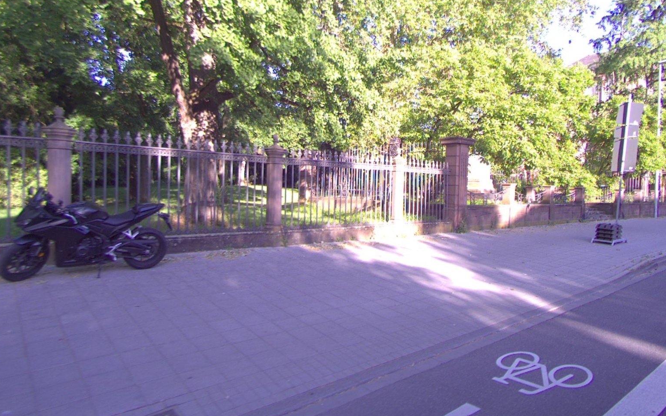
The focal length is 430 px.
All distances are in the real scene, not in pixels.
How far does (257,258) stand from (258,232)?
1.22 m

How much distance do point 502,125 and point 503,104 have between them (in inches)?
24.4

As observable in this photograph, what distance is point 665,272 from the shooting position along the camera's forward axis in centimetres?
817

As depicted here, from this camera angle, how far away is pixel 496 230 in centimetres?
1276

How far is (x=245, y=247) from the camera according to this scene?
8.33 meters

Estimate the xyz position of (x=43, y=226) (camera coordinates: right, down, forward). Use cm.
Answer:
(-349, 21, 534)

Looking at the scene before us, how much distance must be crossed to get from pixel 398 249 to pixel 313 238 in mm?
1847

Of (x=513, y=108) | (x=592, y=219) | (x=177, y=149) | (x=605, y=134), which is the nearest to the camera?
(x=177, y=149)

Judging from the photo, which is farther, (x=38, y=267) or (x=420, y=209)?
(x=420, y=209)

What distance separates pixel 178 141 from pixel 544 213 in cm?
1358

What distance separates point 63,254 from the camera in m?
5.70

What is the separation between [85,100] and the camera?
21.1 meters

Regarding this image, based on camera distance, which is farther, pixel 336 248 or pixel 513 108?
pixel 513 108

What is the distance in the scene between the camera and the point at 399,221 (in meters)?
11.0

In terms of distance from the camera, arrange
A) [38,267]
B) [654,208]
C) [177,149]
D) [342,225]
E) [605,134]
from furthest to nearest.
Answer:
[605,134] > [654,208] > [342,225] > [177,149] > [38,267]

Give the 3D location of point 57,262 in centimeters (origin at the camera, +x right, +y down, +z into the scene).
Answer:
(-357, 68, 575)

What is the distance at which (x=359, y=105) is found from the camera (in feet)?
36.6

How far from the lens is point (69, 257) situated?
229 inches

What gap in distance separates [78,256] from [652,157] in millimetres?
26968

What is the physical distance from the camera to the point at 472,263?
8078 mm

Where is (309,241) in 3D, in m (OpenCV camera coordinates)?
(-0.51, 0.69, 9.35)

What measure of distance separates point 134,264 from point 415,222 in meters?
7.20

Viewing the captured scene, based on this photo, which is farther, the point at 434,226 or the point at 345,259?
the point at 434,226
